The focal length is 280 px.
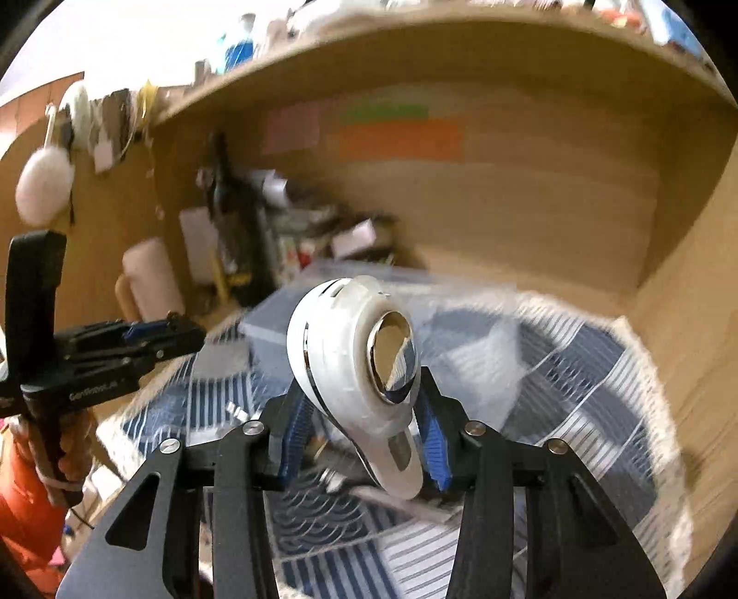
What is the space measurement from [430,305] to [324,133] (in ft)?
1.099

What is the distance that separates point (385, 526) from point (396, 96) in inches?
19.73

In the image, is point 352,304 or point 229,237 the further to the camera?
point 229,237

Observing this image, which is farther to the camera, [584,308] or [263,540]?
[584,308]

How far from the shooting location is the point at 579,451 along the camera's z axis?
17.4cm

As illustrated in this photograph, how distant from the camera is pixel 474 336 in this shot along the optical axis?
33.4 cm

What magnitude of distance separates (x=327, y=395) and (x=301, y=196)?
1.408 feet

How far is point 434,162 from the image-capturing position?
37.0 cm

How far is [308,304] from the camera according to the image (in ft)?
0.323

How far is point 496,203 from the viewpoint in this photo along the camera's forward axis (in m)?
0.358

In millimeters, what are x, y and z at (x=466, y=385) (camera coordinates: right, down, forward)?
(106, 81, 269)

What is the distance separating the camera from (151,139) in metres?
0.324

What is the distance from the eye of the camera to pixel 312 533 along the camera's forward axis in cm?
15.7

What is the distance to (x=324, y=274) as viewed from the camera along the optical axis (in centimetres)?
38.7

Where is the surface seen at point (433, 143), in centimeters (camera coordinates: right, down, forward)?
(10.3, -23.4, 35.4)

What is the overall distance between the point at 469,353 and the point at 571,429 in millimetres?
149

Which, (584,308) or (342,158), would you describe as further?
(342,158)
